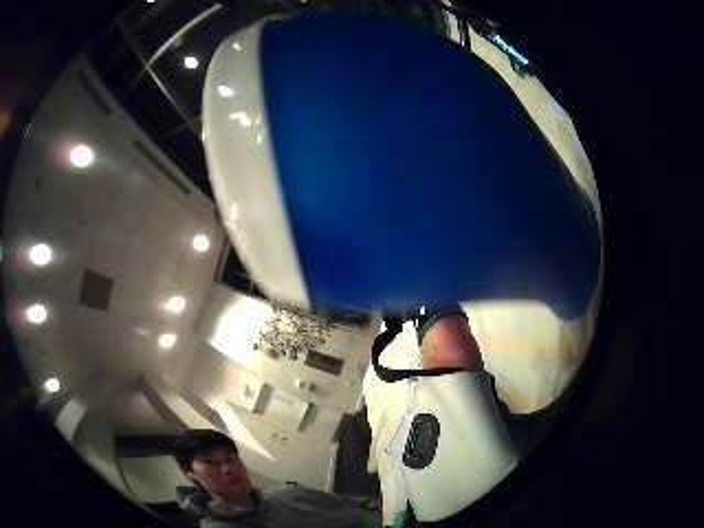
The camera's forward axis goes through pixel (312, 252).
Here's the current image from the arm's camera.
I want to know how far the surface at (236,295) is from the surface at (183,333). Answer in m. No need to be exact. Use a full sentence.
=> The Euclidean distance from the surface at (236,295) to the surface at (183,333) measures 1.55m.
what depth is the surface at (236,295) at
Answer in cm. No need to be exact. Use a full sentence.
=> The distance between the lens and the surface at (236,295) is 353cm.
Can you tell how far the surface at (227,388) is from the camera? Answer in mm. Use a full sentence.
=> The distance from the camera to the surface at (227,388) is 2831mm.
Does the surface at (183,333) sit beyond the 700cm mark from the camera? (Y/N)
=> N
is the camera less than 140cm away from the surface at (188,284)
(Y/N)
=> N
